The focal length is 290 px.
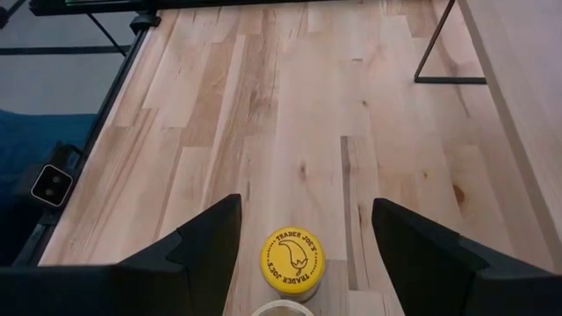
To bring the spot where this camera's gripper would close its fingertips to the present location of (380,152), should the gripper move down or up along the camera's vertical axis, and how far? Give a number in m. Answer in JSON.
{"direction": "up", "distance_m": 0.029}

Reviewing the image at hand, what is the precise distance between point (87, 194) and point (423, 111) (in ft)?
1.57

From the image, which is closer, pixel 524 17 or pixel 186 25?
pixel 524 17

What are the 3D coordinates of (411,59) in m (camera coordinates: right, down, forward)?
(0.209, -0.164, 0.457)

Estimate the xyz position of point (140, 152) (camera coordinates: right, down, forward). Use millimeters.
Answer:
(-205, -12, 409)

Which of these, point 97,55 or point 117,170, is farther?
point 97,55

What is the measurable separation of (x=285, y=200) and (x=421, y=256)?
28.0cm

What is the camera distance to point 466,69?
17.18 inches

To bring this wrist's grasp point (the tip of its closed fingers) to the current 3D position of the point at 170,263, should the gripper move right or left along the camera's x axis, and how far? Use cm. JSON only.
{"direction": "left", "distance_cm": 3.3}

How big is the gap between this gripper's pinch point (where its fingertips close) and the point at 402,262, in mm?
37

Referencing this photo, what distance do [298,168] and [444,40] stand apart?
34.4cm

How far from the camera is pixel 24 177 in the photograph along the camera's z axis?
0.34 metres

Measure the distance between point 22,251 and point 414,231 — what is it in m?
0.46

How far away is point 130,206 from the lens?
36.5 centimetres

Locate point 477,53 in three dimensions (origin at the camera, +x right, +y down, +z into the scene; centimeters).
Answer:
(18.2, -10.0, 26.2)

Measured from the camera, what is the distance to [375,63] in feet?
1.51

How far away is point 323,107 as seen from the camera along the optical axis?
1.385 feet

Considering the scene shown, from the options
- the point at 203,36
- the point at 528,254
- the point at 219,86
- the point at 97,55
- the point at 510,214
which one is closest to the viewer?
the point at 528,254

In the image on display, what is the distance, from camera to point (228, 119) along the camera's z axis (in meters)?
0.43

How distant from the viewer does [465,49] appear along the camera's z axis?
0.46 m

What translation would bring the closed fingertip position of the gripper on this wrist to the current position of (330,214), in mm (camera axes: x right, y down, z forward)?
(47, 46, 229)

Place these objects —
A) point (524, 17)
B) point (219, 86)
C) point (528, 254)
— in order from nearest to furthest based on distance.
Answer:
point (524, 17) < point (528, 254) < point (219, 86)

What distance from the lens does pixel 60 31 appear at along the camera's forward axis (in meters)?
1.92

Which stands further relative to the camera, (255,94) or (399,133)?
(255,94)

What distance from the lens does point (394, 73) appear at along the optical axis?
0.45 meters

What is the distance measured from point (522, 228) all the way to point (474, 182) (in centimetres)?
6.7

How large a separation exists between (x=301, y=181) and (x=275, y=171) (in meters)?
0.04
